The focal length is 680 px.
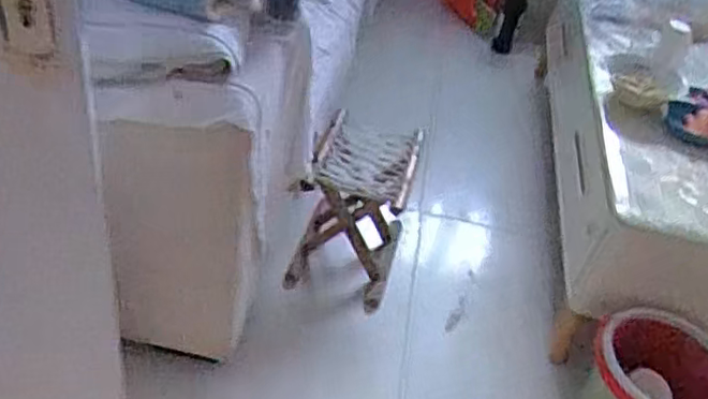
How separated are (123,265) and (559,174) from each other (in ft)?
3.915

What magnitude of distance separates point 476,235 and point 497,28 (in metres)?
1.153

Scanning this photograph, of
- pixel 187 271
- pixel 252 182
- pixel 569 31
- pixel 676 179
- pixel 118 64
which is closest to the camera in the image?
pixel 118 64

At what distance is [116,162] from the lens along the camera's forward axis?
3.313 feet

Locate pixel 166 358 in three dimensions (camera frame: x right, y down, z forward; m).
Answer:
(-0.365, 0.310, 1.323)

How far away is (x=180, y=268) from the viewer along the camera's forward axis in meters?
1.199

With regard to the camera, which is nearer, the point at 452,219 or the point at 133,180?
the point at 133,180

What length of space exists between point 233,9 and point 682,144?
0.978 metres

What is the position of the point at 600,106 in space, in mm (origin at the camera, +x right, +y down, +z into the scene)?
(580, -219, 1600)

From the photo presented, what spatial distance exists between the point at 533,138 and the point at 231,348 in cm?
142.6

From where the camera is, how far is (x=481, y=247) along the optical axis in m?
1.842

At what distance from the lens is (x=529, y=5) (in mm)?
2552

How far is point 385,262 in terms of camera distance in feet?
5.567

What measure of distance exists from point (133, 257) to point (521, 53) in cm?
191.9

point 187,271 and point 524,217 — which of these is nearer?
point 187,271

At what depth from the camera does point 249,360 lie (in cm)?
139.7

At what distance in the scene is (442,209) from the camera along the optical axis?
190.9 centimetres

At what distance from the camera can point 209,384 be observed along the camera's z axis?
1.335m

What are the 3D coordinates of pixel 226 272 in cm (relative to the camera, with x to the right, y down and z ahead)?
(-22.7, 13.1, 121.0)

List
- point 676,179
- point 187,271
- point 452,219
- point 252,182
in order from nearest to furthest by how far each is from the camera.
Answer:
point 252,182 < point 187,271 < point 676,179 < point 452,219

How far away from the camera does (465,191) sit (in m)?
2.062

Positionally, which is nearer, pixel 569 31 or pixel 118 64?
pixel 118 64

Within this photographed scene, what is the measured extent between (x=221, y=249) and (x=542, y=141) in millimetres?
1400
